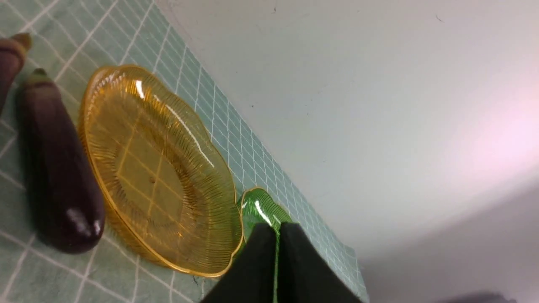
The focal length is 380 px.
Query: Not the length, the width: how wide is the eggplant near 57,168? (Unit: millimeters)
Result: 45 mm.
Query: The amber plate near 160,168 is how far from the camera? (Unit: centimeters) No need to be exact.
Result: 45 cm.
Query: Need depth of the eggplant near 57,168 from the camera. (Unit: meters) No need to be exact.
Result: 0.26 m.
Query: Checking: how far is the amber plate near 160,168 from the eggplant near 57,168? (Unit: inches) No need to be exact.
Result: 7 in.
